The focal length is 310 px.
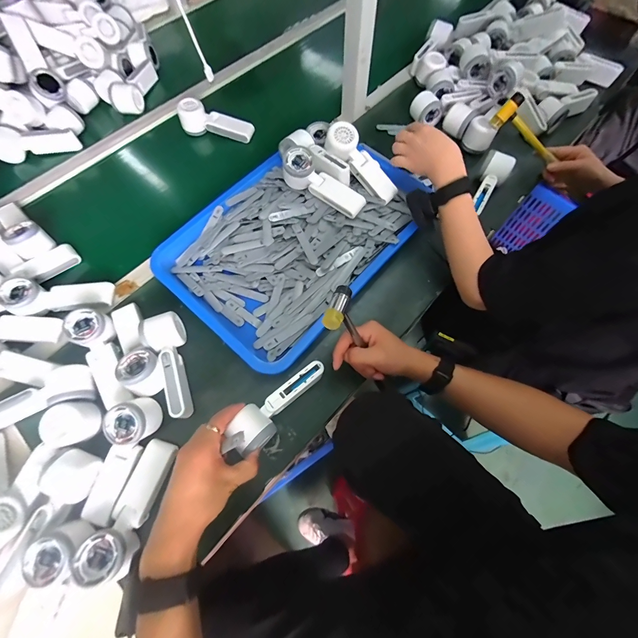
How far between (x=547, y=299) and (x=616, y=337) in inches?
3.95

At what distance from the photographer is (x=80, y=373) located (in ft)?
1.548

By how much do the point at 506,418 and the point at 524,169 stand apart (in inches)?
21.35

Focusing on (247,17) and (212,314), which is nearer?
(212,314)

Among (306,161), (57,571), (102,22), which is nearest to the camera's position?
(57,571)

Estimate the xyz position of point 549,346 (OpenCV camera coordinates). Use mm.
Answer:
(408, 48, 544)

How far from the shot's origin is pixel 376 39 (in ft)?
5.012

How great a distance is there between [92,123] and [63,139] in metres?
0.108

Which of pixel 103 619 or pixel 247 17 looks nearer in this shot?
pixel 103 619

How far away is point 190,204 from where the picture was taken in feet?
2.727

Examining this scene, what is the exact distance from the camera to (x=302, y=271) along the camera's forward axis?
0.549 meters

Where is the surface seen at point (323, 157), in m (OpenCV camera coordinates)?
(0.008, -0.297, 0.567)

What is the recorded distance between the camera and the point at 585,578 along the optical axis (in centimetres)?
27.2

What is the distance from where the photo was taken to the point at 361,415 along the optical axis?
1.380ft

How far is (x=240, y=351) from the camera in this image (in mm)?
480

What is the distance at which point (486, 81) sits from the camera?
0.706m

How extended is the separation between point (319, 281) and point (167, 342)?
0.267 m

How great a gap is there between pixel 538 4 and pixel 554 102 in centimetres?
41.5

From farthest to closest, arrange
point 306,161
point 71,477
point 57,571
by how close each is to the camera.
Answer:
point 306,161 > point 71,477 > point 57,571

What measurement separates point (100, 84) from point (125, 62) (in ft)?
0.344

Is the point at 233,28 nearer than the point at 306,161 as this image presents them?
No

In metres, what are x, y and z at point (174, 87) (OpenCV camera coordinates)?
(-0.503, -0.808, 1.071)

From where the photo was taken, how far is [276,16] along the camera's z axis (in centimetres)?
120.7
